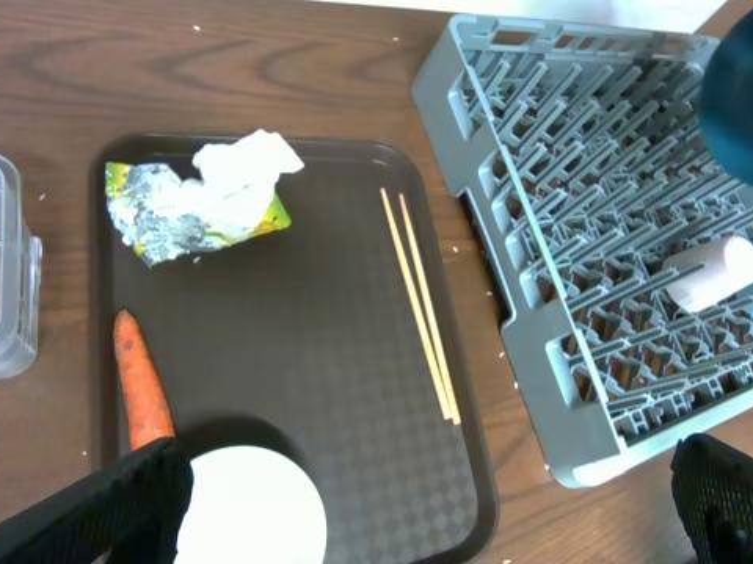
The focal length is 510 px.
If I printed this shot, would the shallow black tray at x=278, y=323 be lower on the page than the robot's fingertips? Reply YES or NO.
NO.

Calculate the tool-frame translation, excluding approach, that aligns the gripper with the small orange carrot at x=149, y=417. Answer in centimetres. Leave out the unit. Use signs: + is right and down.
[-20.0, 17.1]

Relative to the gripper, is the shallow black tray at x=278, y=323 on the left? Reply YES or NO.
YES.

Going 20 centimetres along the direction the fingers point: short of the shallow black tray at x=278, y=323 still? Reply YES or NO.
YES.

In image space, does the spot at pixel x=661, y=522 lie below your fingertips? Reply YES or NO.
YES.

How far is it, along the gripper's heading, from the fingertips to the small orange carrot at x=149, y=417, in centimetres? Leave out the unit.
20.8

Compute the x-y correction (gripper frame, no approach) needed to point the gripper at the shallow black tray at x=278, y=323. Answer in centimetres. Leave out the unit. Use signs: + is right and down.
[-13.5, 15.4]

